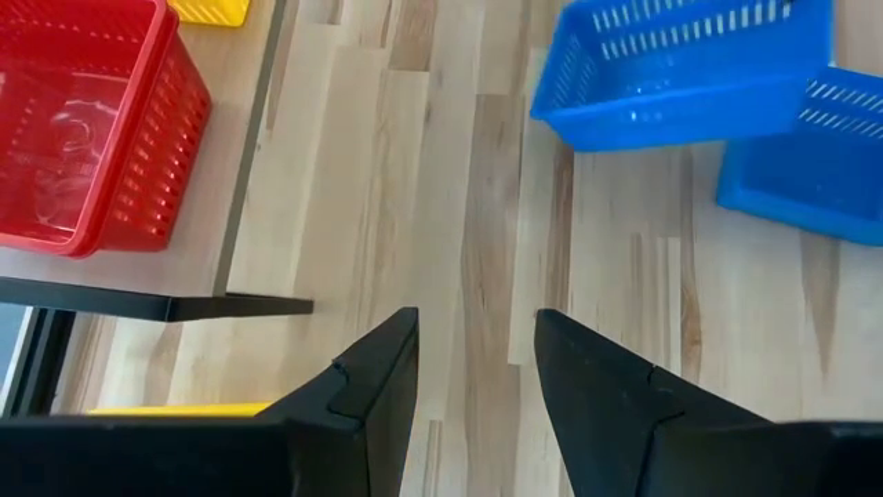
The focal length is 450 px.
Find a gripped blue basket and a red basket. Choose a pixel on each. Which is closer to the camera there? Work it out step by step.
Gripped blue basket: pixel (802, 178), depth ≈ 36.7 cm
Red basket: pixel (105, 104), depth ≈ 24.3 cm
Comparison: 24.3 < 36.7
Closer: red basket
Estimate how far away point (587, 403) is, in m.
0.08
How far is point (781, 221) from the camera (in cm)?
34.9
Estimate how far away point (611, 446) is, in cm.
7.0
